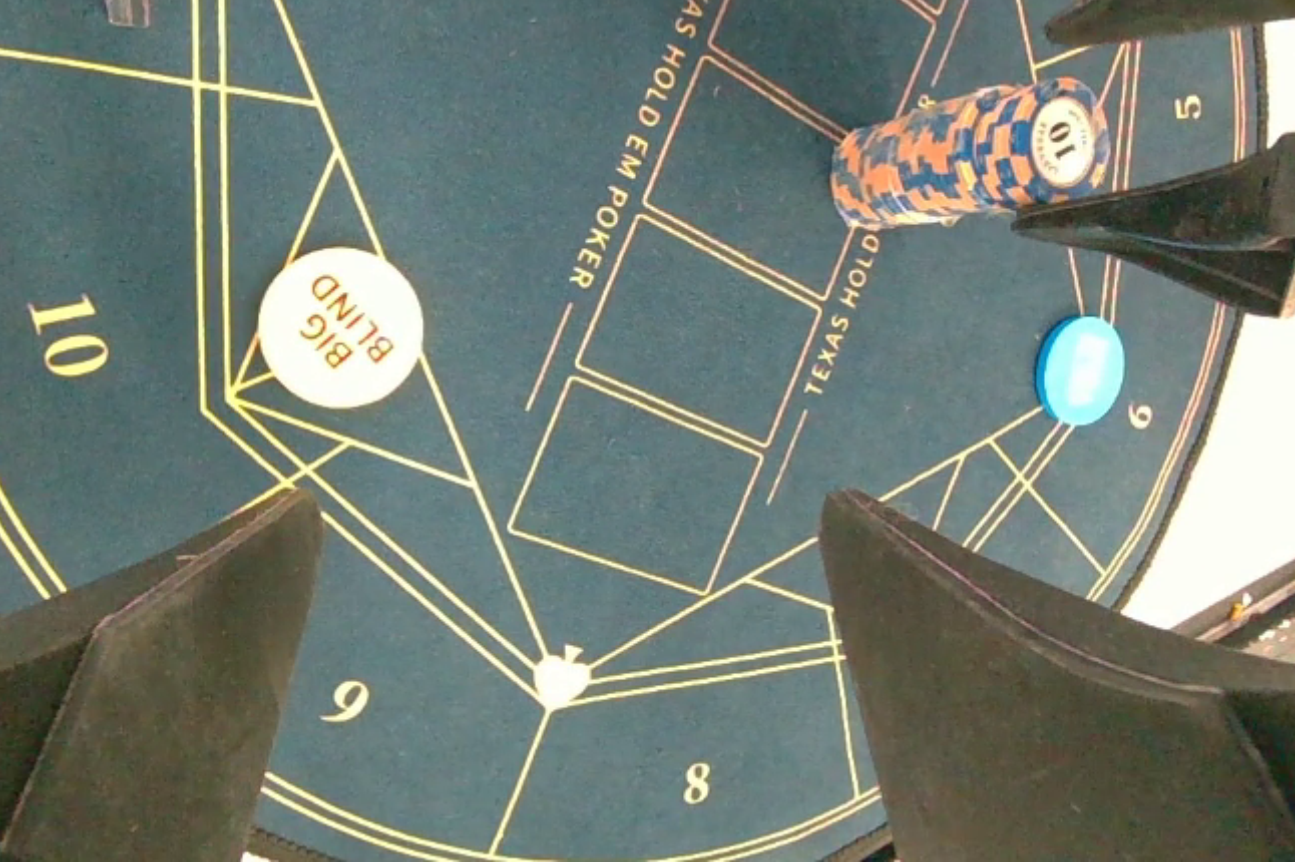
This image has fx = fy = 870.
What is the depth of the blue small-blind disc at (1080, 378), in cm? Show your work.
Actual size ≈ 4.9 cm
Opposite edges: (1080, 317), (1080, 423)
Size in pixels = 423 - 317 = 106 px
Distance from the camera = focal length × actual size / size in pixels = 870 × 4.9 / 106 = 40.2 cm
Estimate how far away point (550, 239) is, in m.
0.30
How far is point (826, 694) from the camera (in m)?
0.37
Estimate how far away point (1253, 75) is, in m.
0.42
